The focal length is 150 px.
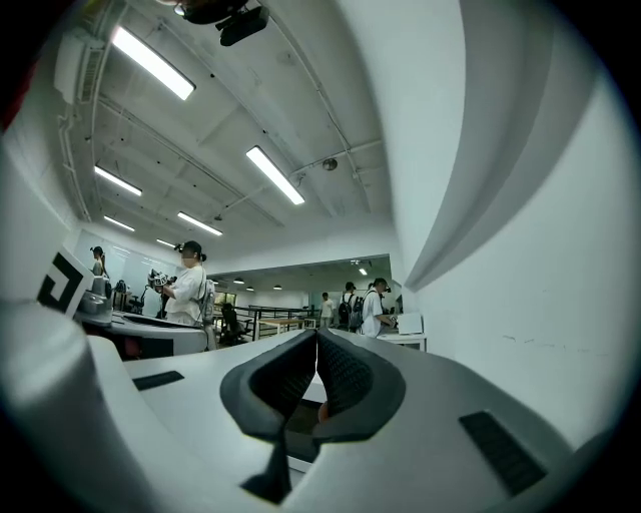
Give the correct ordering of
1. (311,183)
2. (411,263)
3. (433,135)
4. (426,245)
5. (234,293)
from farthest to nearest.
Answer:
(234,293), (311,183), (411,263), (426,245), (433,135)

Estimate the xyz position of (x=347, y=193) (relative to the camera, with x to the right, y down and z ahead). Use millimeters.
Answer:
(520, -1146, 2789)

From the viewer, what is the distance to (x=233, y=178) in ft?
8.54

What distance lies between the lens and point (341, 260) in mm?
3126

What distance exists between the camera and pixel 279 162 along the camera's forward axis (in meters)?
2.31

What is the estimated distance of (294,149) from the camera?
193.9 centimetres

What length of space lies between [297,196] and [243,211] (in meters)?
2.18

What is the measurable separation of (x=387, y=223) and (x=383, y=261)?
2435 mm

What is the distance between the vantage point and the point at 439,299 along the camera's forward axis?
103.1 cm

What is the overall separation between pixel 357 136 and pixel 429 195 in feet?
5.35

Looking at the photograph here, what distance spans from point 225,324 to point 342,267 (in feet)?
12.26

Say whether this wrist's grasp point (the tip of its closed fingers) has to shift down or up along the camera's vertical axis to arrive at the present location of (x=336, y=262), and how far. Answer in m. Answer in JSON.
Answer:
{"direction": "down", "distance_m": 0.144}

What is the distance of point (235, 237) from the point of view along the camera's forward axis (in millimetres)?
4976

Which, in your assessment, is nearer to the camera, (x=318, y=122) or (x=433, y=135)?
(x=433, y=135)

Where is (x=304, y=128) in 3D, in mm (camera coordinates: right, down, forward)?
(-204, -1673, 1693)

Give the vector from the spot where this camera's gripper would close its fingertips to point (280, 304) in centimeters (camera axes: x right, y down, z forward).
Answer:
(-132.2, 168.0, 478.8)

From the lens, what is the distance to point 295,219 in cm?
397.2

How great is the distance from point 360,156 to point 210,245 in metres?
6.67

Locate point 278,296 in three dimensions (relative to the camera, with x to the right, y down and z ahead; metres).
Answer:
(-1.416, 1.481, 4.991)

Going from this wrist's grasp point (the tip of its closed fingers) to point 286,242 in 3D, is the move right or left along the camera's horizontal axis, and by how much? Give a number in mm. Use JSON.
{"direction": "left", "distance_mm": 862}

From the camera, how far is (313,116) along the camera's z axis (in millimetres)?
1530

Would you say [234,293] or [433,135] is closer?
[433,135]

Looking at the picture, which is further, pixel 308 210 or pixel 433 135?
pixel 308 210

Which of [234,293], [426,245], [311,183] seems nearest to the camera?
[426,245]

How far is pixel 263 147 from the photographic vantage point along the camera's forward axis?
2023 millimetres

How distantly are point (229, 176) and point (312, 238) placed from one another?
7.359 feet

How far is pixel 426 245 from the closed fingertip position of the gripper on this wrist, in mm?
975
